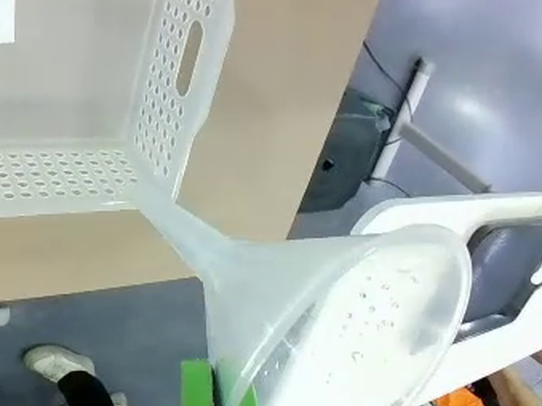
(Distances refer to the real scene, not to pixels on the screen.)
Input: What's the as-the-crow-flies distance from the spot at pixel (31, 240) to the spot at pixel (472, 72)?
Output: 223.8cm.
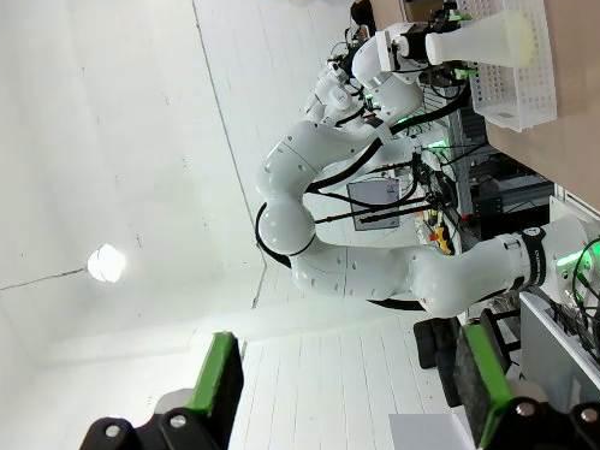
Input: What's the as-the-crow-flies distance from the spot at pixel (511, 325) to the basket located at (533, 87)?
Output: 305.0cm.
